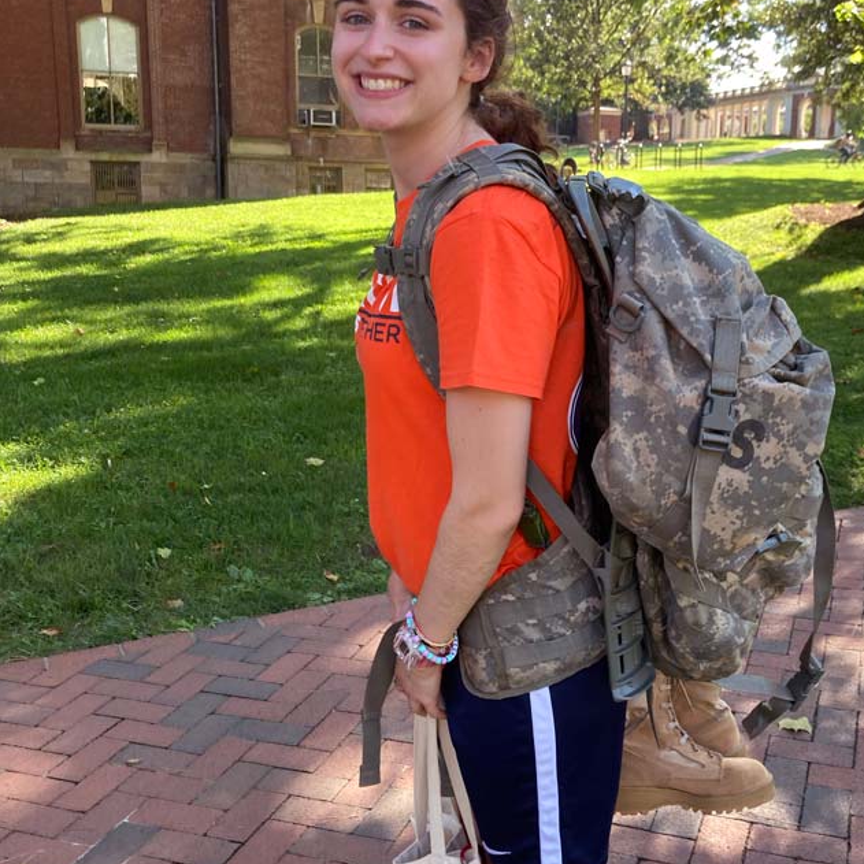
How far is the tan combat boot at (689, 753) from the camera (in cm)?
211.7
